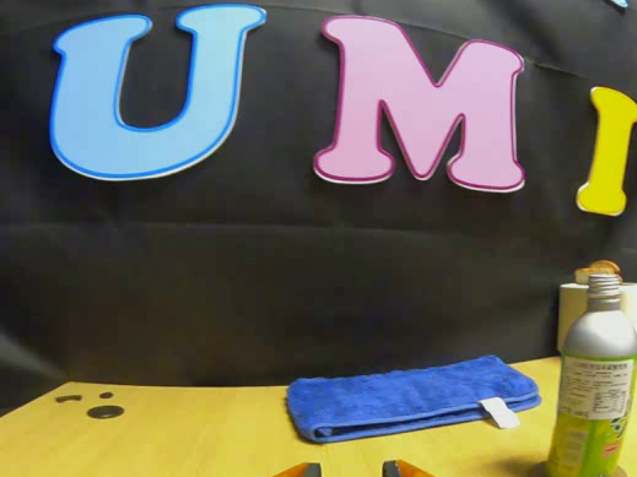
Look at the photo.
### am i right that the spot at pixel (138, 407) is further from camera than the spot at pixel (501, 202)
No.

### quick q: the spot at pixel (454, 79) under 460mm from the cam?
No.

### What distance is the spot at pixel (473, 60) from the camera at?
583mm.

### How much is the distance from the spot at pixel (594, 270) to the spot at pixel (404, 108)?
499mm.

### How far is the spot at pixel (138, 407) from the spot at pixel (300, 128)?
529mm.

